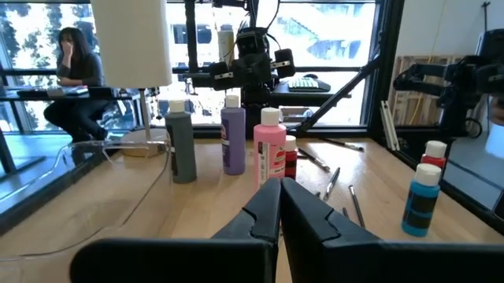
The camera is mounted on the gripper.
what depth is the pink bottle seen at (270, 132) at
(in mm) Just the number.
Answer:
372
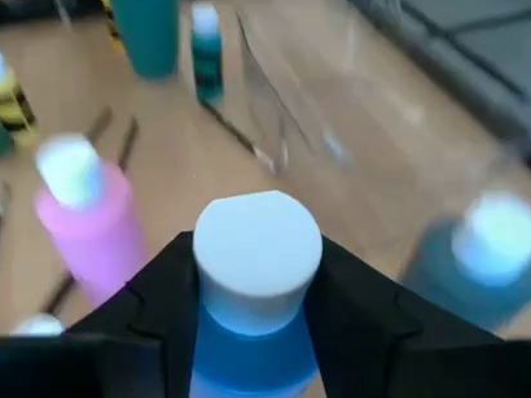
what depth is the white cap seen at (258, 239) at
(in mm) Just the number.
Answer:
89
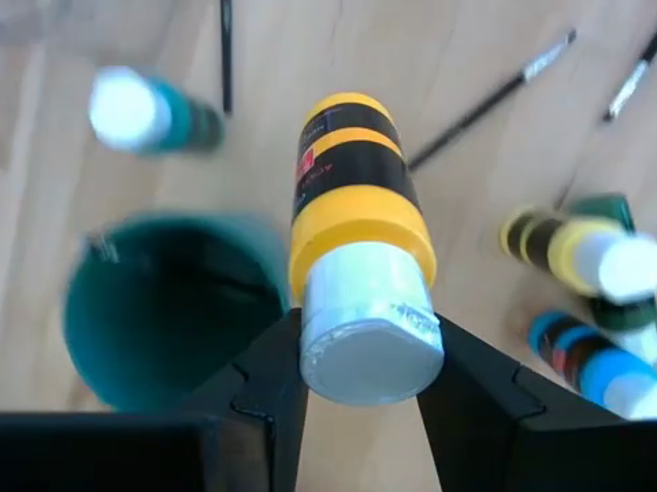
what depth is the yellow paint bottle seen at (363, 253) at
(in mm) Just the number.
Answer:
88
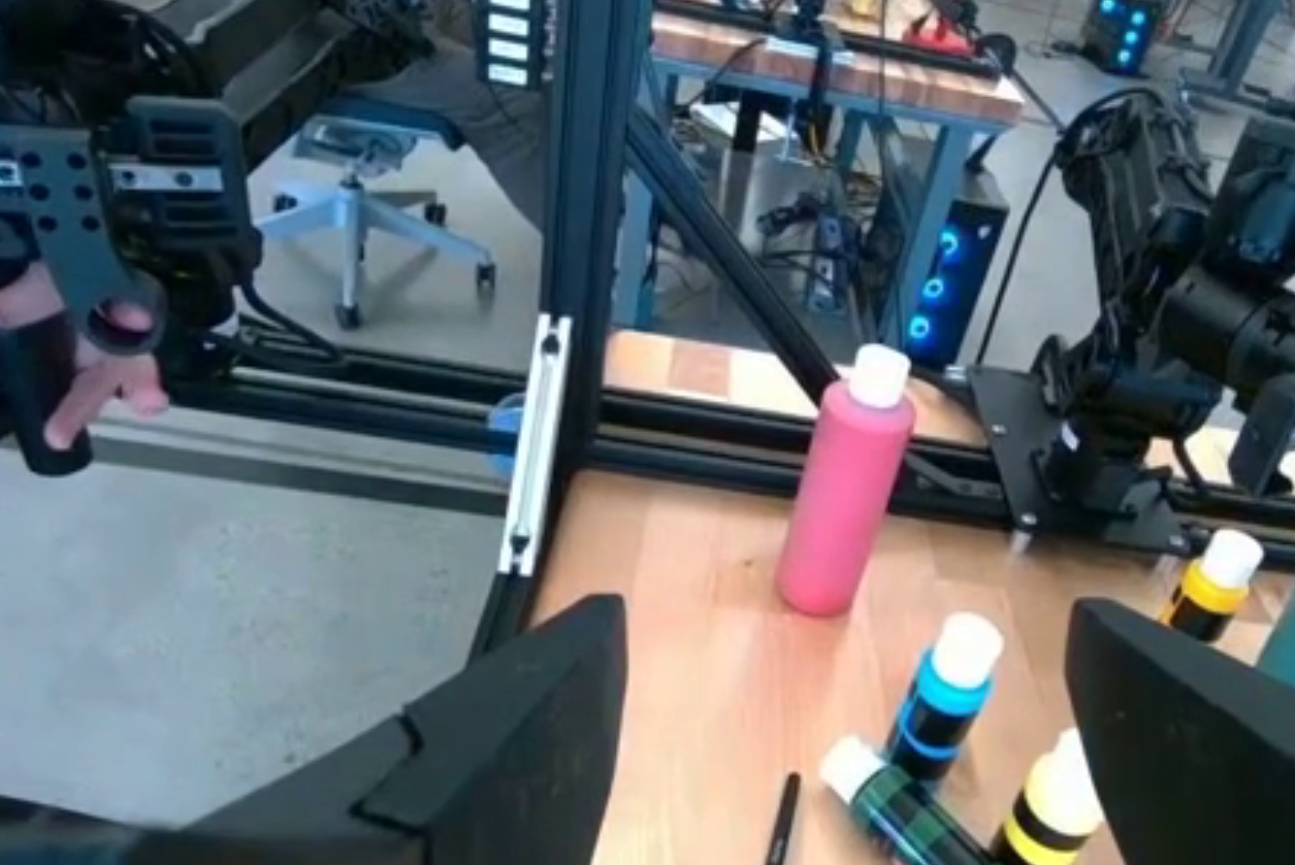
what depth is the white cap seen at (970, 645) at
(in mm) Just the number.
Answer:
418
